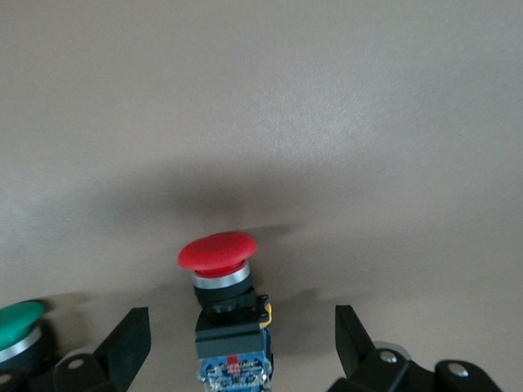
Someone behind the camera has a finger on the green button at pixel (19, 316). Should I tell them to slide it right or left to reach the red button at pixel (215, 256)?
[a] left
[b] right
[b]
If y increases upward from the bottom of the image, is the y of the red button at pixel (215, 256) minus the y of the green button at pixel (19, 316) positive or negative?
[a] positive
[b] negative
[a]
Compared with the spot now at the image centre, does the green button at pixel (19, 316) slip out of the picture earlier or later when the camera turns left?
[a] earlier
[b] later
[b]
